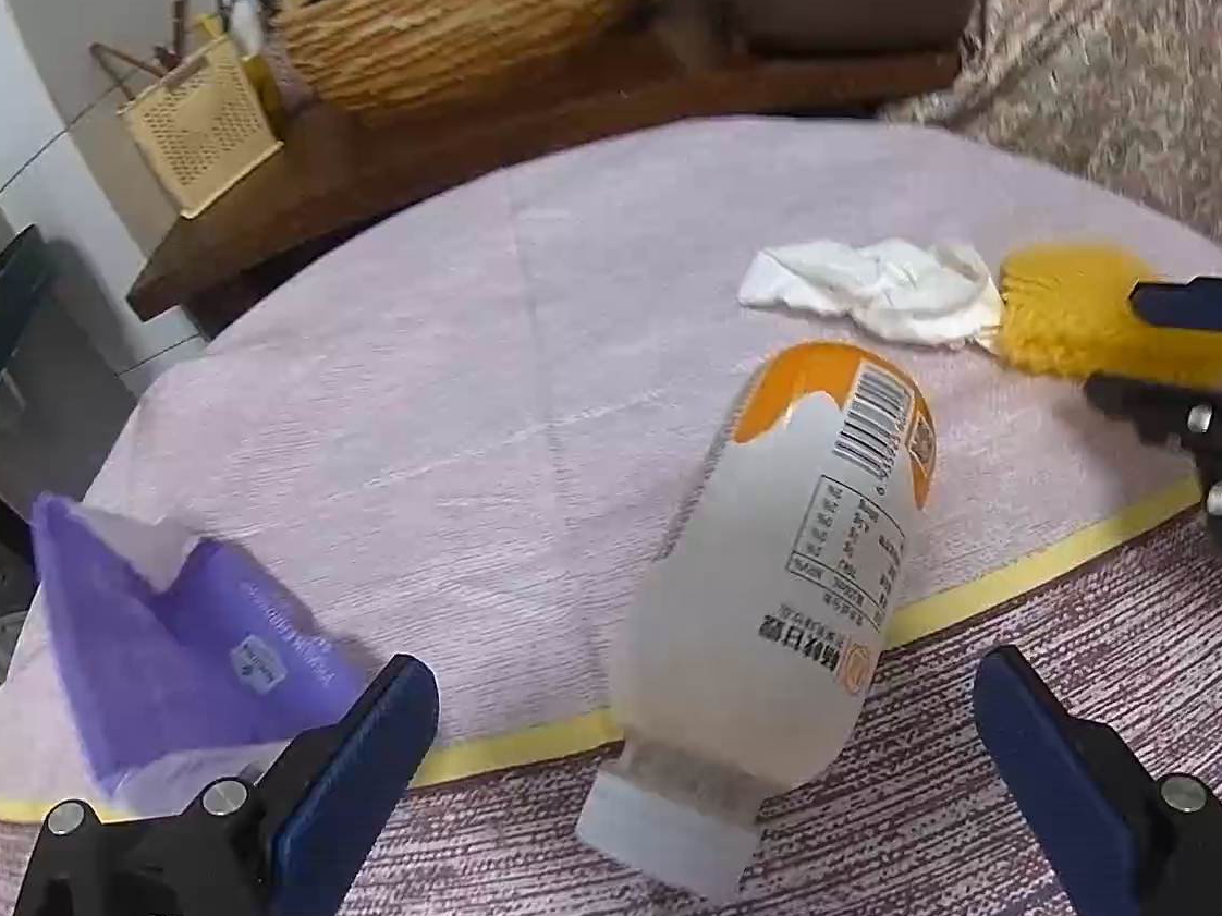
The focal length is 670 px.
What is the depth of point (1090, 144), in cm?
51.1
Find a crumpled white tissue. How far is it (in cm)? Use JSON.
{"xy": [877, 285], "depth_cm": 23.5}
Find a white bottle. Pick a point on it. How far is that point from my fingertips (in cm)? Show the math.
Where the fingertips would meet: at (705, 639), depth ≈ 13.1 cm
White bottle: at (792, 562), depth ≈ 14.0 cm
Forward = object depth − fingertip depth = 14.0 − 13.1 = 0.9 cm
Right of the fingertips ≈ 1.8 cm
Down from the fingertips ≈ -1.4 cm
Straight-line distance = √(forward² + right² + down²) = √(0.9² + 1.8² + (-1.4)²) = 2.5 cm
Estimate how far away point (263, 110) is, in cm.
53.0
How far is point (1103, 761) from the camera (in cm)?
7.1
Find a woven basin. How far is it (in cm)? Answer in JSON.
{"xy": [476, 8], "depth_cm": 39.5}
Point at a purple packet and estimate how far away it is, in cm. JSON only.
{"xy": [169, 639], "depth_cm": 16.0}
